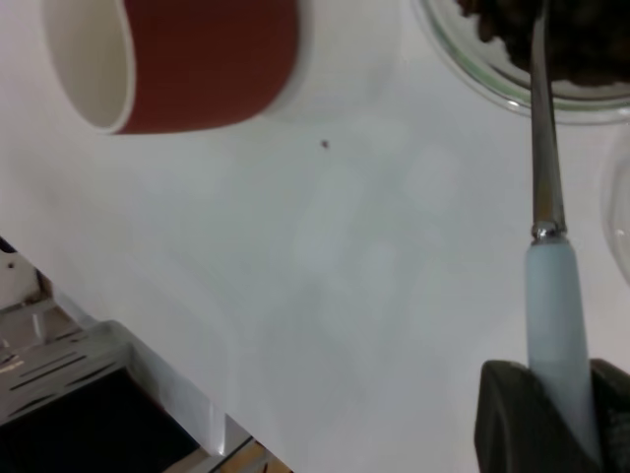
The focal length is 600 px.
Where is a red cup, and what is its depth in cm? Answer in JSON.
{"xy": [143, 66], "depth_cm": 22.6}
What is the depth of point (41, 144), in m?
0.55
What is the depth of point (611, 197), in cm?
20.8
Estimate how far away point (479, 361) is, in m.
0.27
